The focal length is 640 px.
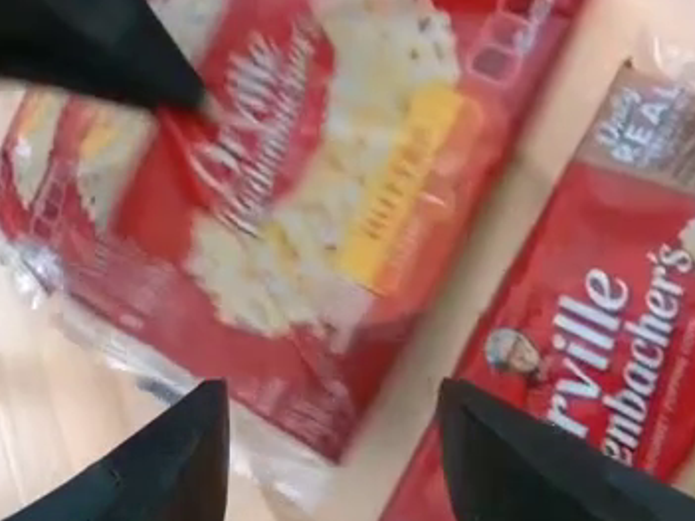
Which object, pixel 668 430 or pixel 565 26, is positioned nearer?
pixel 668 430

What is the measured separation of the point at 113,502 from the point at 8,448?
11.92 inches

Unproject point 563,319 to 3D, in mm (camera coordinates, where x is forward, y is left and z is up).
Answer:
(167, -54, -15)

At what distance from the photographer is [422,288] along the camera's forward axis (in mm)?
191

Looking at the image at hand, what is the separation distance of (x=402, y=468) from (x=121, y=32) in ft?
0.52

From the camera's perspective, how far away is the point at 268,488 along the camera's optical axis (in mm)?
222

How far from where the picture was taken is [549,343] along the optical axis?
16.7 cm

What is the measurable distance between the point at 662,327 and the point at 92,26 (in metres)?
0.17

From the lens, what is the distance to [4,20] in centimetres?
16.9

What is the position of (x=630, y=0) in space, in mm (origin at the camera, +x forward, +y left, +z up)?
(195, -80, 74)

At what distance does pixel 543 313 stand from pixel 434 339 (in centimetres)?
4.0

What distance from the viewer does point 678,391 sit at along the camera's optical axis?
15.2 centimetres

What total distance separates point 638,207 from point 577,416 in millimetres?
54

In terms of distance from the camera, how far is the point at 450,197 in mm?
191

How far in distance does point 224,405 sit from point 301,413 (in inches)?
4.59

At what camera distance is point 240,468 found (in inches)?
9.06

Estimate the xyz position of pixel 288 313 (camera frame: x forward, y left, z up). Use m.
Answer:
(0.202, 0.019, -0.017)

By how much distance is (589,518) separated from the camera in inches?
2.58

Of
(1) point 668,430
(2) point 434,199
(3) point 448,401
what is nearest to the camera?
(3) point 448,401

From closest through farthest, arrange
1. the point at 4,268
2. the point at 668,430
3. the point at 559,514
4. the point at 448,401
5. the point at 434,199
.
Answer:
the point at 559,514 < the point at 448,401 < the point at 668,430 < the point at 434,199 < the point at 4,268

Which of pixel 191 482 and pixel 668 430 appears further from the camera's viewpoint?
pixel 668 430

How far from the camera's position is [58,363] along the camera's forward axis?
30.3 centimetres
